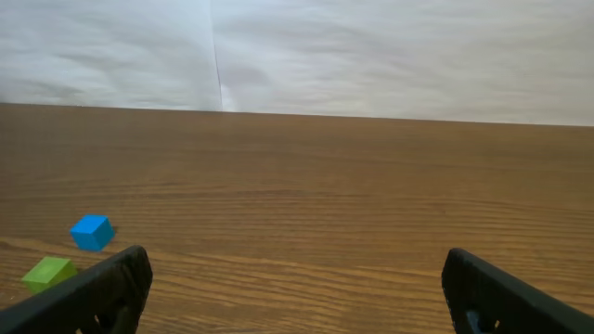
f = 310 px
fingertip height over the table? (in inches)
6.7 inches.
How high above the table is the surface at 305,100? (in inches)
1.2 inches.
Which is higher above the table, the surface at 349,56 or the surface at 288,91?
The surface at 349,56.
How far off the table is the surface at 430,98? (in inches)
1.8 inches.
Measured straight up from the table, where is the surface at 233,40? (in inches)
5.7 inches.
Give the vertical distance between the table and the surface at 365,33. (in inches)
6.3 inches.
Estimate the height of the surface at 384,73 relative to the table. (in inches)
3.6 inches.
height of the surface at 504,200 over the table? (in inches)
0.0 inches.
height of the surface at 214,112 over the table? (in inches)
0.0 inches.
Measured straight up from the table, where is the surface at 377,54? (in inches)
4.9 inches.
